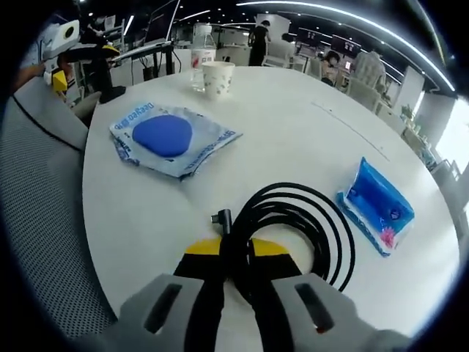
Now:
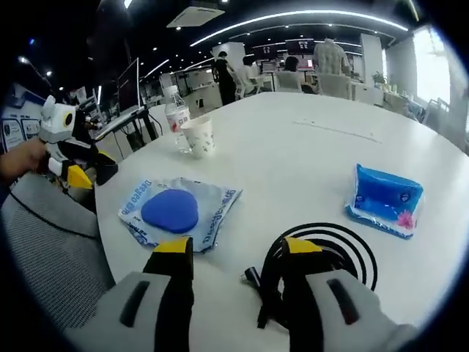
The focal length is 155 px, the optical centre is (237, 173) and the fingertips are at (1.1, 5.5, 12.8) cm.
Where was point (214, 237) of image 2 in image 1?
[198, 165]
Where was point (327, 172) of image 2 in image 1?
[330, 156]
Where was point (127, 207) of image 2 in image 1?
[122, 123]
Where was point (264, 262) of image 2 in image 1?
[241, 209]
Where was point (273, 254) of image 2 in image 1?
[253, 206]
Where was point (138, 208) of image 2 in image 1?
[131, 126]
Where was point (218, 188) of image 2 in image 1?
[218, 126]
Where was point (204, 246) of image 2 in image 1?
[185, 172]
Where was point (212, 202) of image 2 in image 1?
[208, 137]
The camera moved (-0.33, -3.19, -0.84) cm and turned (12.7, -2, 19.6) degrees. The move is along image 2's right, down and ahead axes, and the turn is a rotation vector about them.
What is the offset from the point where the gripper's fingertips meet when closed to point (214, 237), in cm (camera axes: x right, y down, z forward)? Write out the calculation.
Same point in image 1: (198, 165)
Lens distortion: too large to triangulate
Depth by eye ≈ 15.4 cm
Right of the camera ≈ -2.4 cm
Down from the camera ≈ 6.9 cm
From the fingertips = (right, down, depth) - fingertips = (-2.4, 6.9, 15.4) - (1.1, 5.5, 12.8) = (-3.5, 1.4, 2.6) cm
Between the fingers? no
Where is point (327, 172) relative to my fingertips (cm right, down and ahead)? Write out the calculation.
Same point in image 1: (330, 156)
Lens distortion: too large to triangulate
Depth by eye ≈ 23.7 cm
Right of the camera ≈ 15.8 cm
Down from the camera ≈ -0.1 cm
From the fingertips = (right, down, depth) - fingertips = (15.8, -0.1, 23.7) - (1.1, 5.5, 12.8) = (14.7, -5.6, 10.9) cm
Between the fingers? no
